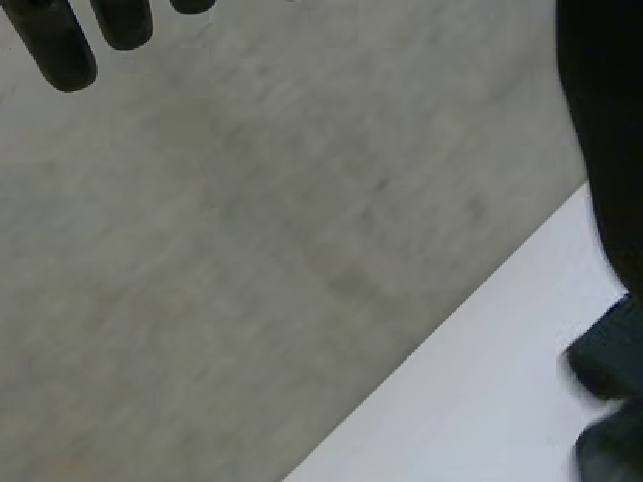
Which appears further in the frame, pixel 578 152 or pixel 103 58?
pixel 578 152

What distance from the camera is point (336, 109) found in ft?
2.29

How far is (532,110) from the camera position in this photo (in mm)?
768

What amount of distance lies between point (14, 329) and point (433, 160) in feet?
1.61

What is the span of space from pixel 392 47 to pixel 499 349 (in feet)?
1.24

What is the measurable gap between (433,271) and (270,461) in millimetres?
279

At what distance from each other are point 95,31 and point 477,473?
55.6 cm

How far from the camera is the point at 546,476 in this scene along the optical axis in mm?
371

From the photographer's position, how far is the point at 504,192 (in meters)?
0.75

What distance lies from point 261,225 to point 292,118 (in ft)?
0.42

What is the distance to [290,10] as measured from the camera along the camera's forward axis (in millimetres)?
691

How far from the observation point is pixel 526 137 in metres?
0.76

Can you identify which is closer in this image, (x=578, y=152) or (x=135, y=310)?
(x=135, y=310)

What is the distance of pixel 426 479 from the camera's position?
0.46 metres

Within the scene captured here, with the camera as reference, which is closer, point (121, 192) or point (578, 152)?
point (121, 192)

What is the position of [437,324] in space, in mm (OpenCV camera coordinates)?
(135, 97, 713)

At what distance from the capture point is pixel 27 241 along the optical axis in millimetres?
602

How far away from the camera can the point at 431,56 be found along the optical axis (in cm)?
73.5

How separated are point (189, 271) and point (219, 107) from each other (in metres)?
0.18

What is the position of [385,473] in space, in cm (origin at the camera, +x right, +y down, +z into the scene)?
(5.2, 19.2, 50.6)

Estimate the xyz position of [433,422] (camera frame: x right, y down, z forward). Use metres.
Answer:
(0.095, 0.155, 0.525)
